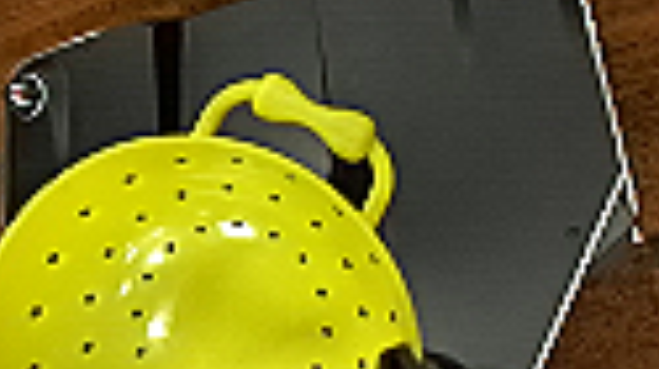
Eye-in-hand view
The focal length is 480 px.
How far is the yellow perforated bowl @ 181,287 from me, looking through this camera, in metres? About 0.158 m
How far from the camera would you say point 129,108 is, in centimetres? About 54.1 cm
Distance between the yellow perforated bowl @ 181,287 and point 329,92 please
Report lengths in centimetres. About 31.7 cm
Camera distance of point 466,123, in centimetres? About 39.4 cm
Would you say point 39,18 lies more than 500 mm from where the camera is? Yes
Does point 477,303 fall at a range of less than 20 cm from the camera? No
